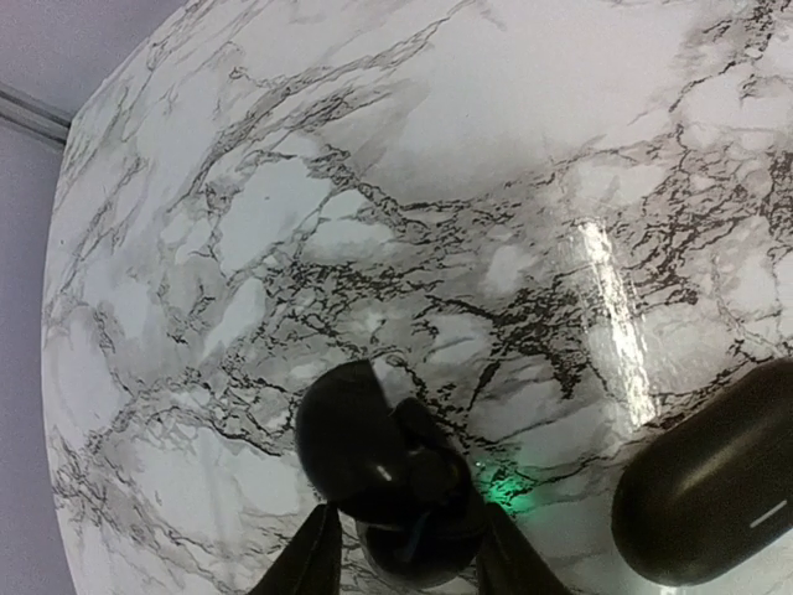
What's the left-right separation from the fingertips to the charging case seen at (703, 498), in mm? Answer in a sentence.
The lateral offset of the charging case seen at (703, 498) from the gripper fingertips is 61 millimetres to the right.
